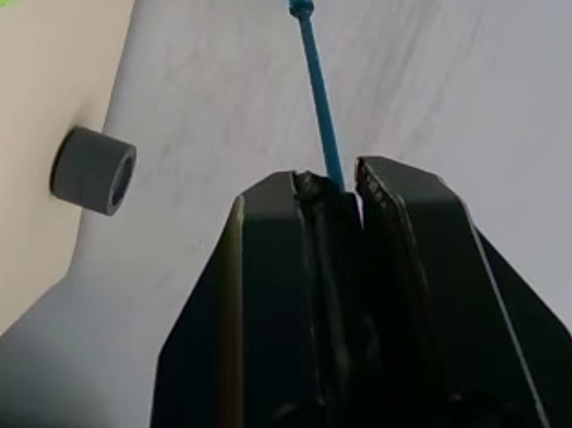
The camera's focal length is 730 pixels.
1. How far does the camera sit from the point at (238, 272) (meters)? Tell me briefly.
The z-distance from the camera to the point at (238, 272) is 0.068 m.
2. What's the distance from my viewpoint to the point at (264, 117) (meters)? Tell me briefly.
The depth of the point at (264, 117) is 0.686 m.
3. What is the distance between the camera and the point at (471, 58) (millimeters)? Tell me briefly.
The estimated depth of the point at (471, 58) from the camera is 649 mm.
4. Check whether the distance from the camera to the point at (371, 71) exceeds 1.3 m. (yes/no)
No.
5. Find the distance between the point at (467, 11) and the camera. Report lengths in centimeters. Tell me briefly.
Looking through the camera, the point at (467, 11) is about 63.8 cm away.
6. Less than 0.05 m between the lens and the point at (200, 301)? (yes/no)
No.
